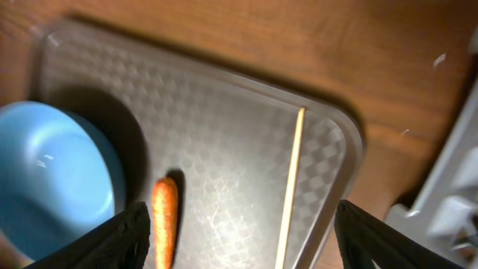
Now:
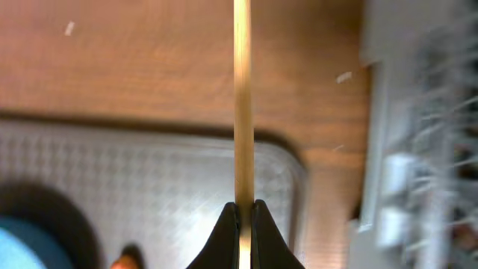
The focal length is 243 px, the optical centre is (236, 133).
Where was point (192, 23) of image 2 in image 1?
out of view
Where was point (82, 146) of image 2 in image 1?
[154, 68]
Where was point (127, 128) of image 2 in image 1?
[200, 60]
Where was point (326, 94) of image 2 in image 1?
[414, 73]
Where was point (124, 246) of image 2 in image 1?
[170, 170]
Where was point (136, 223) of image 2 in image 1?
[185, 152]
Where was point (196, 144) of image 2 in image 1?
[263, 92]
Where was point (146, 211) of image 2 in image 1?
[197, 143]
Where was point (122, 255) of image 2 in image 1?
[167, 177]
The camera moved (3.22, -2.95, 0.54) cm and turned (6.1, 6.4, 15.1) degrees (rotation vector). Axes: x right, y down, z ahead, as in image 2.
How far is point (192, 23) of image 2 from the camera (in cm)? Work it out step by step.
Match in image 1: out of view, so can't triangulate
Estimated depth ≈ 24.5 cm
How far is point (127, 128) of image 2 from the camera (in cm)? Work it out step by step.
Match in image 1: (200, 60)
Lens distortion: small
Corrected for the turn = (200, 60) rotated by (-6.1, -6.4, -15.1) degrees = (159, 101)
Shift in x = 159 - 127 = 32 px
Pixels from centre = 159 - 236 = -77 px
Depth = (focal length × move right - pixels from centre × move ahead) / shift = (243 × 3.22 - (-77) × 0.54) / 32 = (782.46 - (-41.58)) / 32 = 824.04 / 32 = 25.8 cm
